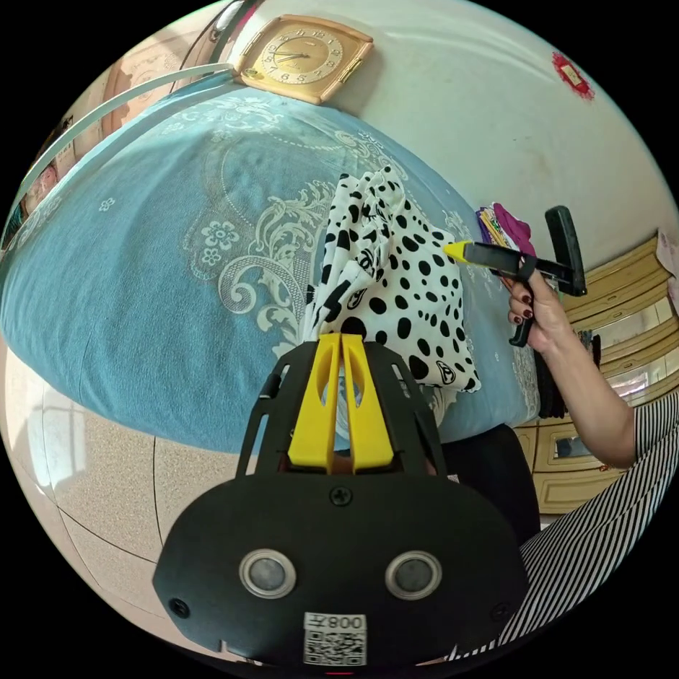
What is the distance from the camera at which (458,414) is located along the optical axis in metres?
0.296

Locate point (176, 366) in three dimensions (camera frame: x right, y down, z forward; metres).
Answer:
(-0.136, 0.022, 0.135)

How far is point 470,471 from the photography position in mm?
350

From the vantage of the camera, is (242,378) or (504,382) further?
(504,382)

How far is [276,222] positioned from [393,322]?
0.194m

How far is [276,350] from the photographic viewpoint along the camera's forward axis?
0.182 metres

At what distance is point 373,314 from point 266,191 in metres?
0.228

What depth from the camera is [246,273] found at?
189mm

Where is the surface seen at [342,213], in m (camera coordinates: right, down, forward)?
(0.004, -0.181, 0.258)

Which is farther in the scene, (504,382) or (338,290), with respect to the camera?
(504,382)

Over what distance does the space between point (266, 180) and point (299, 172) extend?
0.237ft

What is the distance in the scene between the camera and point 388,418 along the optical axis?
7.4 centimetres

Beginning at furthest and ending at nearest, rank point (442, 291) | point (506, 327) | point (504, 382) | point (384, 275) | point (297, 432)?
point (506, 327) > point (504, 382) > point (442, 291) > point (384, 275) > point (297, 432)

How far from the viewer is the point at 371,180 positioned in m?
0.280

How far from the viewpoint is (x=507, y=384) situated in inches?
17.57

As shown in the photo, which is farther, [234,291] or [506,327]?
[506,327]

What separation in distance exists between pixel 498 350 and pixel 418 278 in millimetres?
379

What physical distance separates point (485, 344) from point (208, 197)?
602 mm

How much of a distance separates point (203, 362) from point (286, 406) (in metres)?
0.117

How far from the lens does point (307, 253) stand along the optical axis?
23.2 cm

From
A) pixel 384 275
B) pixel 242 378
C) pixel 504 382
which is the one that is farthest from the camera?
pixel 504 382

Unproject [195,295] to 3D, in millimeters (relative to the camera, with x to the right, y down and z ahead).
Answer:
(-133, -41, 157)

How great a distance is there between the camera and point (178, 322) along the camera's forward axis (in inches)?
5.67
